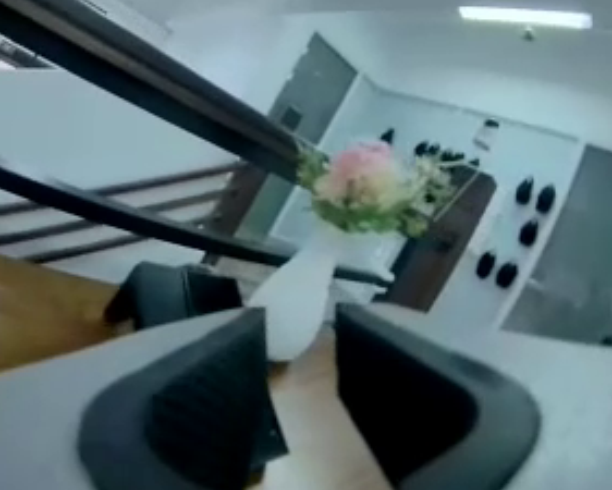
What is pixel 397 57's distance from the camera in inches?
162.57

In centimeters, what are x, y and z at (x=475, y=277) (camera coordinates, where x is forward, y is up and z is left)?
(364.7, -43.4, -191.1)

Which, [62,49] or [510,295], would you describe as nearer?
[62,49]

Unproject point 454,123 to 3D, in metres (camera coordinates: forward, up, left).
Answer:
(3.838, 1.475, -1.932)

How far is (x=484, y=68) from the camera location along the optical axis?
11.067 feet

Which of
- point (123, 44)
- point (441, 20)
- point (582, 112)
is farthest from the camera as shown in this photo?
point (441, 20)

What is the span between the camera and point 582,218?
2.99m

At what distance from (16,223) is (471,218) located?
2.36m

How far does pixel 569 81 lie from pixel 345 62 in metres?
2.86

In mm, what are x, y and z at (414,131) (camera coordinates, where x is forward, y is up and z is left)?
(4169, 1474, -1502)

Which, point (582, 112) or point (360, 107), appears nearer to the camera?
point (582, 112)

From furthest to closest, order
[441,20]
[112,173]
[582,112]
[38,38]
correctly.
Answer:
[441,20], [582,112], [112,173], [38,38]

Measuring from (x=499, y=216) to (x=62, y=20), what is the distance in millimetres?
4070

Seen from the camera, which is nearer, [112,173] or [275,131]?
[275,131]

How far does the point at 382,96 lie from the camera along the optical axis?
14.713ft

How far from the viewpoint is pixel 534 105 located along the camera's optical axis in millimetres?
3112

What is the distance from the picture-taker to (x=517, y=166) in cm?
338.6

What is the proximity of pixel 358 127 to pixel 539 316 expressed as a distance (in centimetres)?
340.5

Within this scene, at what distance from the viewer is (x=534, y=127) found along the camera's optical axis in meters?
3.22

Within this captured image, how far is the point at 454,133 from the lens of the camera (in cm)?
383.3

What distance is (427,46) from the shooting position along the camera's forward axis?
381.0 centimetres

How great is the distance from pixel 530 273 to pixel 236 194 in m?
3.15

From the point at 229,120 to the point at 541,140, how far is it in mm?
3976
